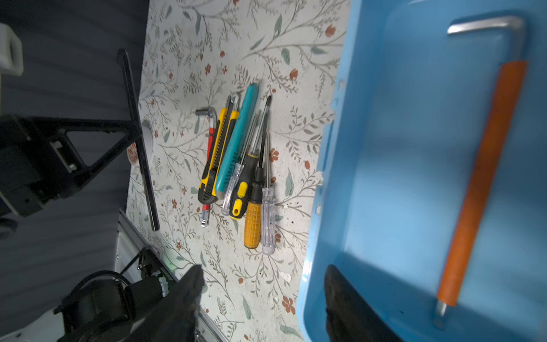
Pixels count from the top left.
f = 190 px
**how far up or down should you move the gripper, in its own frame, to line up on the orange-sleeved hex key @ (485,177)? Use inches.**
up by 0.9

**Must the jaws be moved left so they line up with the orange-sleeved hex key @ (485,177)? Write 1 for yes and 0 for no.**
0

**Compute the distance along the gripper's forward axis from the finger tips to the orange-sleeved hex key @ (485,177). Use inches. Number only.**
1.9

